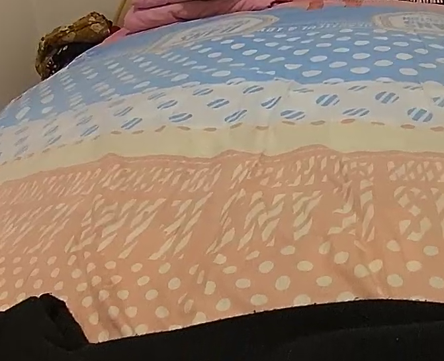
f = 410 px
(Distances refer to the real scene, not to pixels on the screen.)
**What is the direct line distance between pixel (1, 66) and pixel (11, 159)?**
~1473 mm

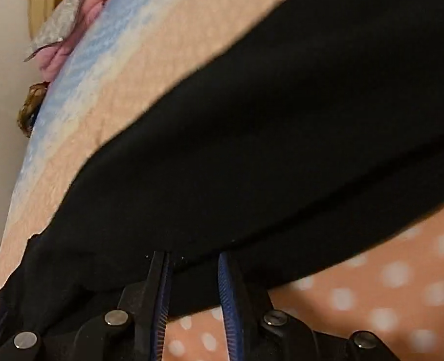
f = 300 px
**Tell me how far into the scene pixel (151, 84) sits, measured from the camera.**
~335 mm

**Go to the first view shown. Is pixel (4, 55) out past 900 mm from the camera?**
yes

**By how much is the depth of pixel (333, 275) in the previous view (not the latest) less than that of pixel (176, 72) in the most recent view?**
81 mm

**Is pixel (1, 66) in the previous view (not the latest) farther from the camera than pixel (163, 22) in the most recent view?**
yes

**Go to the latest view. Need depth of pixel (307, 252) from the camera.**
~123 mm

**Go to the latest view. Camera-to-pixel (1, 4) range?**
~1305 mm

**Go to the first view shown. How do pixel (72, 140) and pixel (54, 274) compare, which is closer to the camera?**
pixel (54, 274)

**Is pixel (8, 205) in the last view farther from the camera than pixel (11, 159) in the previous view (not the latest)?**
yes

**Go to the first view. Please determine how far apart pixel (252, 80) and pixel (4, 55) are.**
~1676 mm

